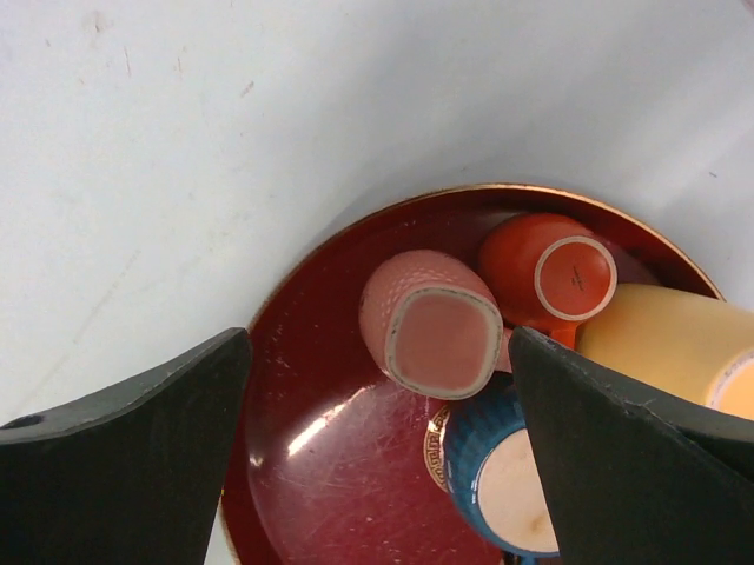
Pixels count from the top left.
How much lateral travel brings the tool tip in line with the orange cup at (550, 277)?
8 cm to the right

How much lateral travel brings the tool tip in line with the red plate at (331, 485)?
3 cm to the left

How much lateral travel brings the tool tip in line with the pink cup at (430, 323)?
2 cm to the right

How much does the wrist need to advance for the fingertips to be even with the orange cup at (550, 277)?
roughly 5 cm

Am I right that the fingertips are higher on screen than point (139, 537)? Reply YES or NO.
YES

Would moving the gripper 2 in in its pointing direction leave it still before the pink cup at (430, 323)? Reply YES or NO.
NO

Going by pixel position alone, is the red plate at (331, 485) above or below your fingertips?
below

